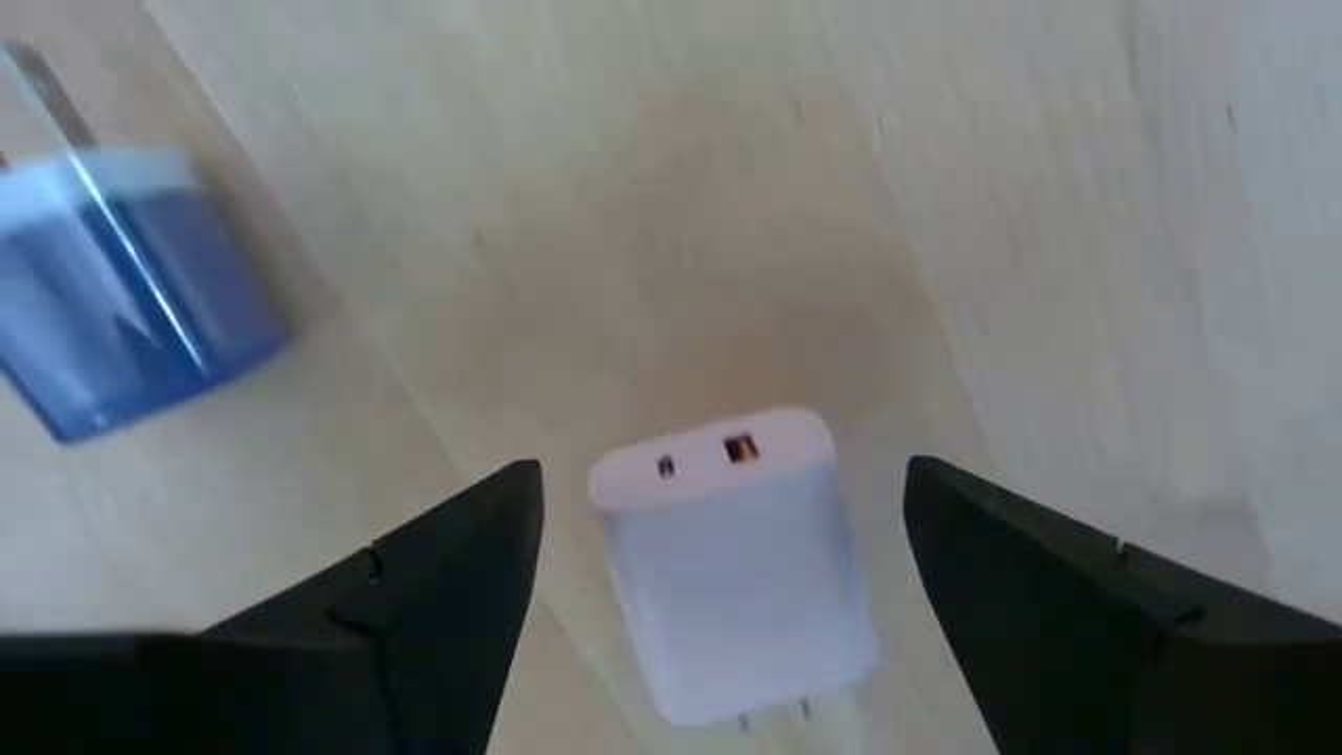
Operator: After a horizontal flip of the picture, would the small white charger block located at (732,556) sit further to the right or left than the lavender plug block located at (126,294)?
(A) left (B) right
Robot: A
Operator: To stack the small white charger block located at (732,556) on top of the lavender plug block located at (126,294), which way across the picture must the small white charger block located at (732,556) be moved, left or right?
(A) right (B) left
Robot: B
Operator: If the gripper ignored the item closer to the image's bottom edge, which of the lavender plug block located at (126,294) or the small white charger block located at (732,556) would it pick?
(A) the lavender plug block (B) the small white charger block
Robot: A
